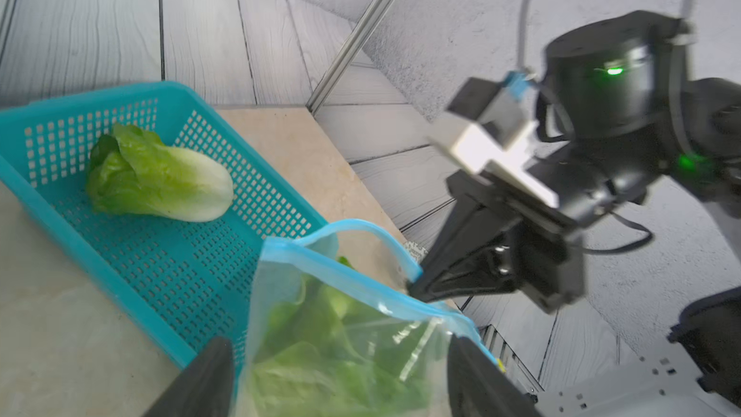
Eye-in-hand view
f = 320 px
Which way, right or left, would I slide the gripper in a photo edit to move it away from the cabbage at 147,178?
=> right
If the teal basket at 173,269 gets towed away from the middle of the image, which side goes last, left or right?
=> right
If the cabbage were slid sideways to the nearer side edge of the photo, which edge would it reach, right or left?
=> left
